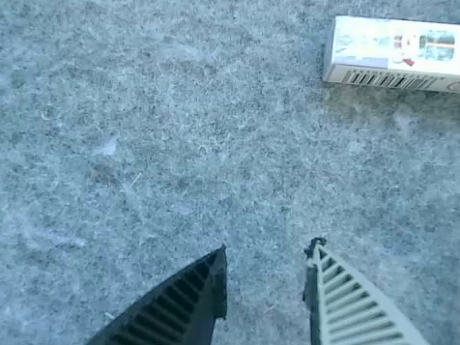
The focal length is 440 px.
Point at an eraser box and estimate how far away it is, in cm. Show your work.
Position in the image: (426, 53)
Opposite edges: (426, 90), (432, 22)
Size in pixels = sqrt((432 - 426)^2 + (90 - 22)^2) = 68 px
Real size ≈ 2.4 cm
Distance from the camera = focal length * real size / size in pixels = 440 * 2.4 / 68 = 15.5 cm
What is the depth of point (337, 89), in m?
0.172
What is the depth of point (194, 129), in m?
0.168
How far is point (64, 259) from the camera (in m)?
0.160
